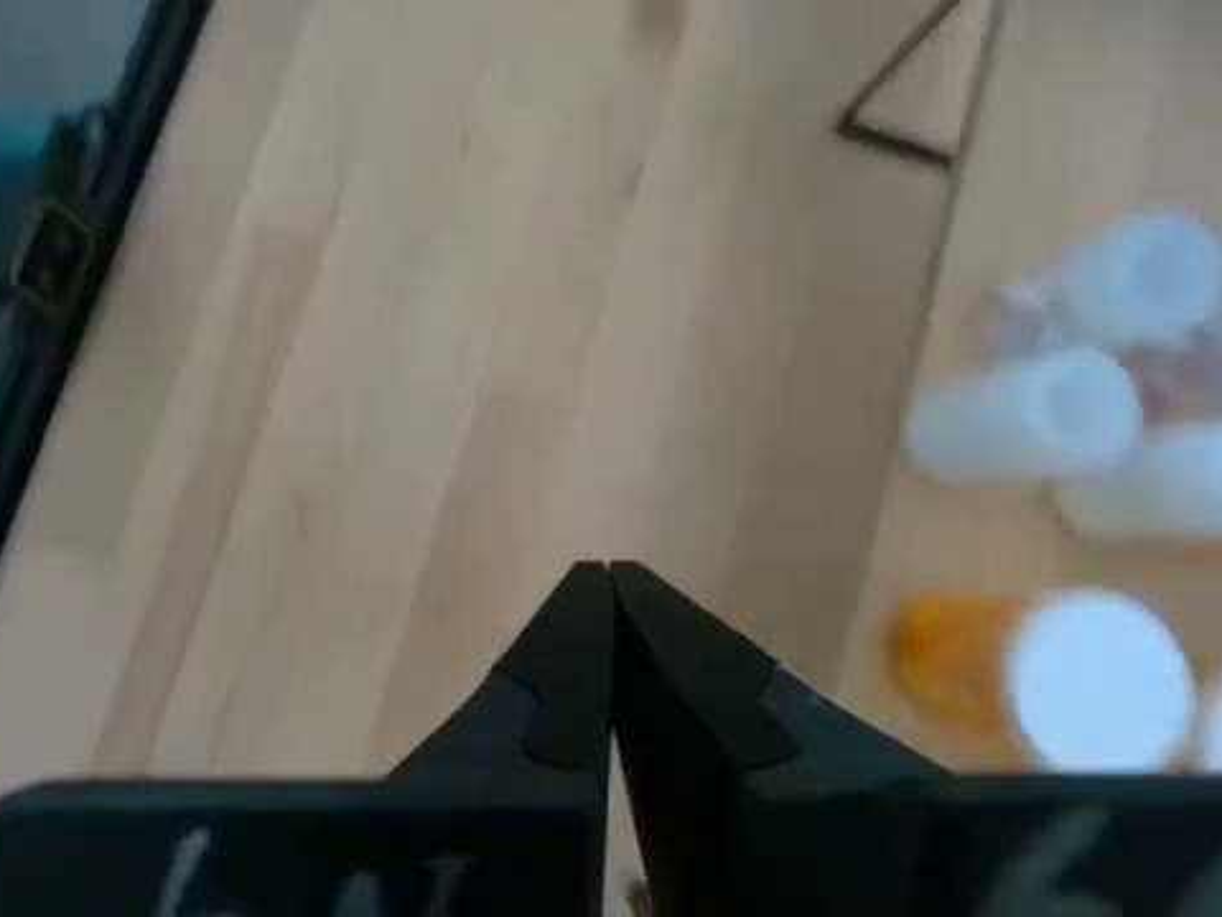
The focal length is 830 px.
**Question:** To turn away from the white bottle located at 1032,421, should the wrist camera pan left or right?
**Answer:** Left.

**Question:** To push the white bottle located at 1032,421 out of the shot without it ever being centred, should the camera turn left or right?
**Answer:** Left.

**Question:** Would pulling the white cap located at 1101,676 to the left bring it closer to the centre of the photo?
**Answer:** Yes.

